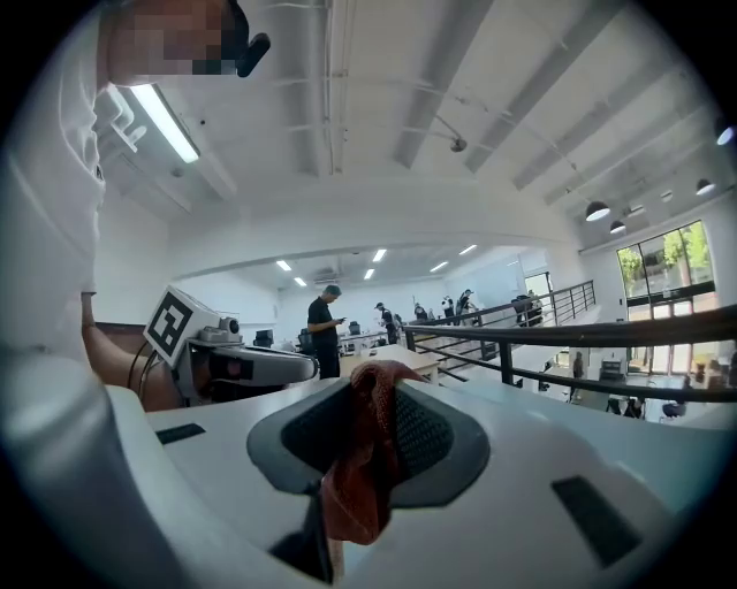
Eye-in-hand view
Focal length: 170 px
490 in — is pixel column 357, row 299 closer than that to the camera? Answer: Yes
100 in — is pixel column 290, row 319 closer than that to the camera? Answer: No
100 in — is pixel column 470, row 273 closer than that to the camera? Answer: No
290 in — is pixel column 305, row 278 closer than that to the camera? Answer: Yes
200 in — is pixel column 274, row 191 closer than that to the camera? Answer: Yes
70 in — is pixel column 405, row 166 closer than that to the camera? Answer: No
